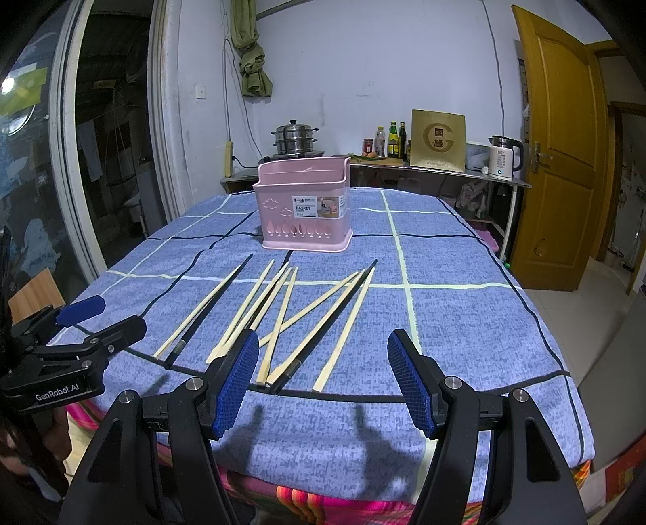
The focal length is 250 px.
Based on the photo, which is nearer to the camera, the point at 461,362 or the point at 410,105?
the point at 461,362

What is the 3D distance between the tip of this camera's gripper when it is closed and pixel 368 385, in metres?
0.09

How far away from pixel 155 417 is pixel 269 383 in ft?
0.46

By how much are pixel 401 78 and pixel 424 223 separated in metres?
1.46

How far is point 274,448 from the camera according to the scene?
0.12 m

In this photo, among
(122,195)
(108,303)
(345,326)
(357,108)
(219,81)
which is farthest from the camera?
(122,195)

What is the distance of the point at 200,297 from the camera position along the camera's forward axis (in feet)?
1.00

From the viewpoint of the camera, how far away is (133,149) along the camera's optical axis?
6.874 feet

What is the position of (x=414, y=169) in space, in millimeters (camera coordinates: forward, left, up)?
(1115, -471, 512)

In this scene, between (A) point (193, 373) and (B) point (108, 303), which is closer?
(A) point (193, 373)

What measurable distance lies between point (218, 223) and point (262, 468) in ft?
1.79

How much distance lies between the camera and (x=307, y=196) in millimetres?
357

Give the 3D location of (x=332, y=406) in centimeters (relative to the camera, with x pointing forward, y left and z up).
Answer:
(16.9, -0.8, -10.3)

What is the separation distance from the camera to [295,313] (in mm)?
269

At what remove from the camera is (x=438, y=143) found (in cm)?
103.9

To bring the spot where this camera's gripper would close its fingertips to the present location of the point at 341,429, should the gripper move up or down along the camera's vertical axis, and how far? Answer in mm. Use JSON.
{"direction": "down", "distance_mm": 77}

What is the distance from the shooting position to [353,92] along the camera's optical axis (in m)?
1.38

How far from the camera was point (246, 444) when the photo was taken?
12.7 centimetres

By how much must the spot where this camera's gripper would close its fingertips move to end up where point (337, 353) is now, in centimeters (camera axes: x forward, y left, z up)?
(8.6, -1.4, -3.7)

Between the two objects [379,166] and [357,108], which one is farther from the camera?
[357,108]

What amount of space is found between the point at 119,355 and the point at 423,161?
4.534ft

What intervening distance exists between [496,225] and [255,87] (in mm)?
1921

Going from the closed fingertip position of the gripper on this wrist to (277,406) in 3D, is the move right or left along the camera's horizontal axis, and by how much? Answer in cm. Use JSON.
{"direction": "left", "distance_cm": 3.5}

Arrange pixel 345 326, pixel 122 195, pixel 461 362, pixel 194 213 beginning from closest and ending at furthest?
pixel 461 362
pixel 345 326
pixel 194 213
pixel 122 195

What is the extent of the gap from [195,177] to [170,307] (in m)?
1.20

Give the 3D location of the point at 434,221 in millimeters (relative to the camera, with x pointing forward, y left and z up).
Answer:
(484, -240, 107)

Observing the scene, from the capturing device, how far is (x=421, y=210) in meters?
0.55
